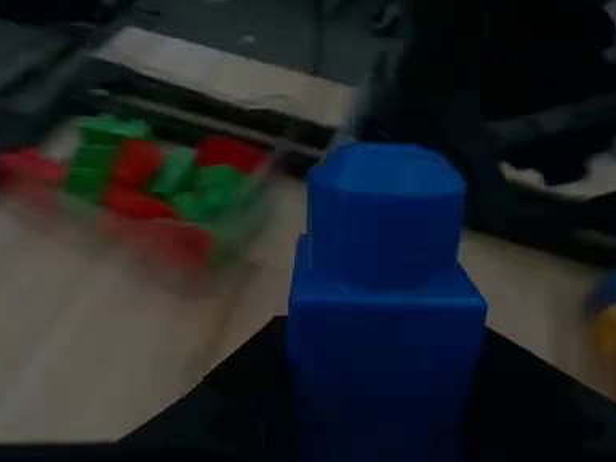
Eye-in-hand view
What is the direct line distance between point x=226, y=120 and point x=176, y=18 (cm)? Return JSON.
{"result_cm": 207.2}
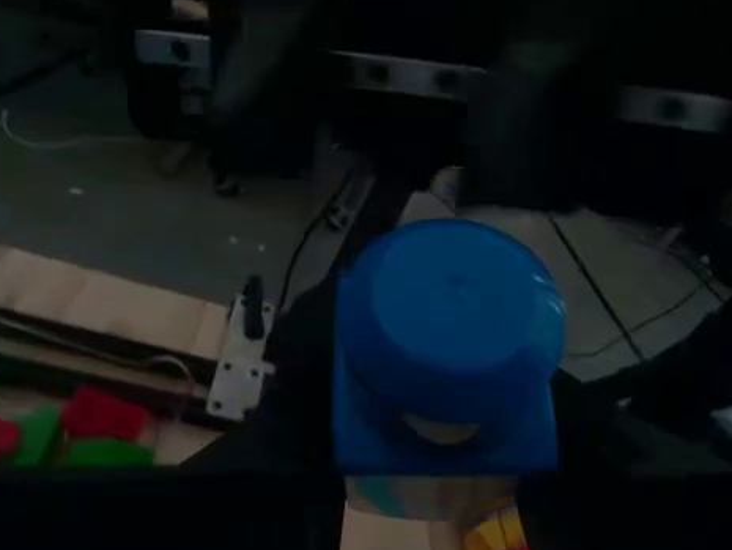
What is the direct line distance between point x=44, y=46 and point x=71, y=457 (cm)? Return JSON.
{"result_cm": 357.1}
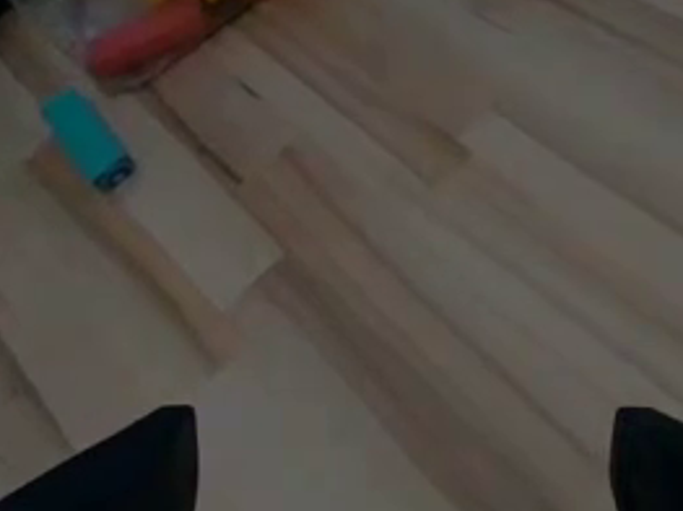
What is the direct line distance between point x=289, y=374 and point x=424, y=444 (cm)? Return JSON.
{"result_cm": 7.0}
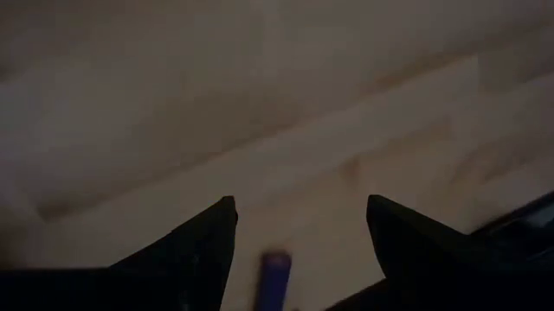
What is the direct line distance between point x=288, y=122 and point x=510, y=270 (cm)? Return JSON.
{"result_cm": 17.9}
